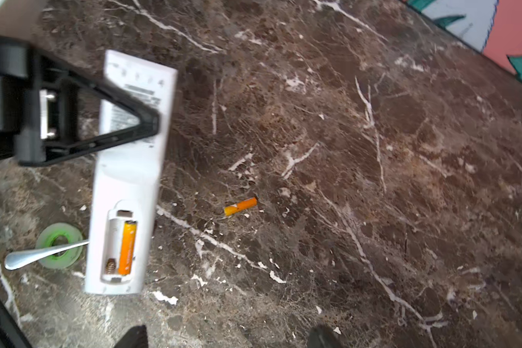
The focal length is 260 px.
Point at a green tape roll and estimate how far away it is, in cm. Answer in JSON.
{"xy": [59, 230], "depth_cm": 32.1}
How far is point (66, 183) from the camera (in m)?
0.348
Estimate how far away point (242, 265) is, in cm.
32.1
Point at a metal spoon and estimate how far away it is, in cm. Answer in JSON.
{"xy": [23, 257], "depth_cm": 30.1}
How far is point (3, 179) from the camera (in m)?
0.350
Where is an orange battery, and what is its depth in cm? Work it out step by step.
Position in the image: (129, 228)
Opposite edges: (123, 275), (131, 220)
Size in the image = √((131 - 123)² + (275 - 220)²) = 56 px
Physical size ≈ 4.5 cm
Distance from the camera = focal length × physical size / size in the image = 260 × 4.5 / 56 = 20.9 cm
